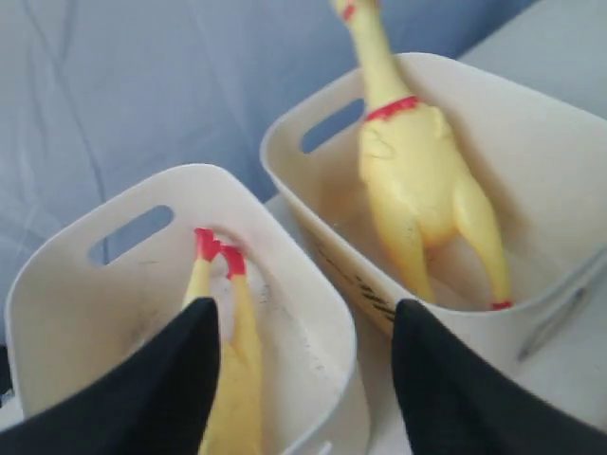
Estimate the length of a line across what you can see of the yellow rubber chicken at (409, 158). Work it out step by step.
Real size: about 7.8 cm
Edges: (364, 181), (452, 137)
Size in the image = sqrt((452 - 364)^2 + (181 - 137)^2) = 98 px
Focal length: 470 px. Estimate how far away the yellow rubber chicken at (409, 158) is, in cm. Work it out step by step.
Depth = focal length * real size / size in the image = 470 * 7.8 / 98 = 37.4 cm
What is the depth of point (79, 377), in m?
0.339
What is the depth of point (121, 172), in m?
0.545
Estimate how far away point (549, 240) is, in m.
0.374
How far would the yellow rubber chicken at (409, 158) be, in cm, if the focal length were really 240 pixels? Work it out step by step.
Depth = focal length * real size / size in the image = 240 * 7.8 / 98 = 19.1 cm
